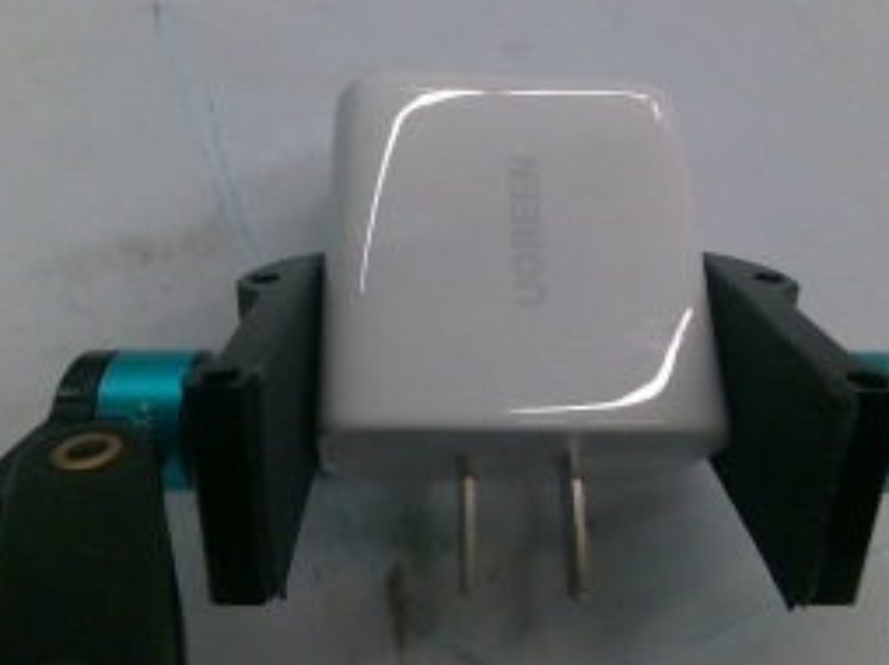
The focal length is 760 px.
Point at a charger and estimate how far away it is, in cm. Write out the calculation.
Pixel: (519, 330)
Endpoints: (322, 329), (710, 341)
Size in the image = √((710 - 322)² + (341 - 329)²) = 388 px
True size ≈ 4.3 cm
Distance = focal length × true size / size in the image = 760 × 4.3 / 388 = 8.4 cm
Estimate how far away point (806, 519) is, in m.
0.073
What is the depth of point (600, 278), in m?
0.085
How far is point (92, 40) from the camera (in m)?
0.133
